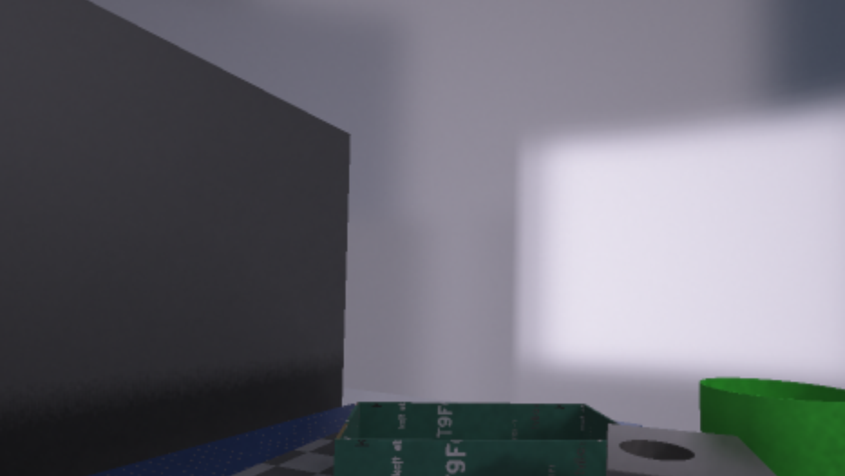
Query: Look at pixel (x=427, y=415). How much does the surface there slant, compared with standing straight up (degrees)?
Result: 0
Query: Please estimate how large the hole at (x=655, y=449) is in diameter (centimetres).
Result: 3.4
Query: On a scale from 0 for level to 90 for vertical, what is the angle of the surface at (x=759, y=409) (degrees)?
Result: 89
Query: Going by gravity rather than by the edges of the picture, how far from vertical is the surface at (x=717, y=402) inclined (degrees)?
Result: 1
